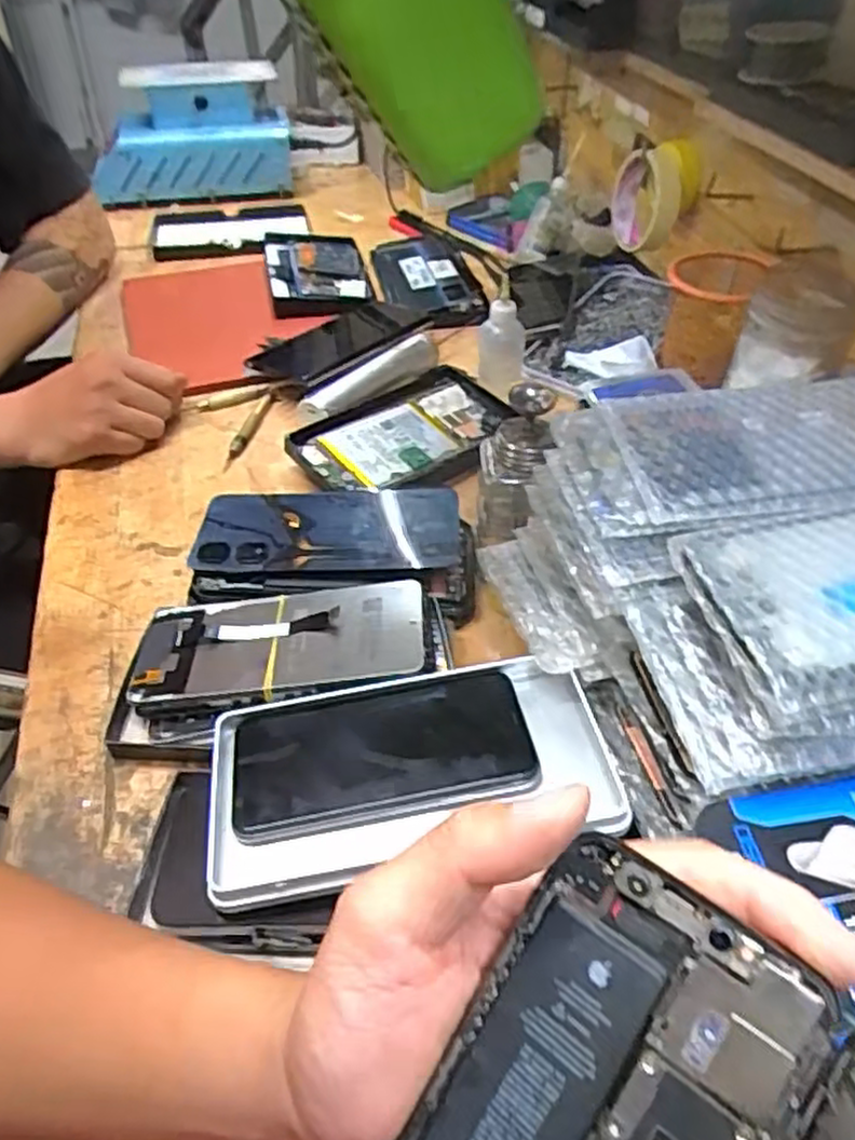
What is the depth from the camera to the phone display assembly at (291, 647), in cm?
44.5
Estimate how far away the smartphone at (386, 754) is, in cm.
38.1
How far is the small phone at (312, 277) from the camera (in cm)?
83.7
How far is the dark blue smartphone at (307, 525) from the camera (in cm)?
50.6
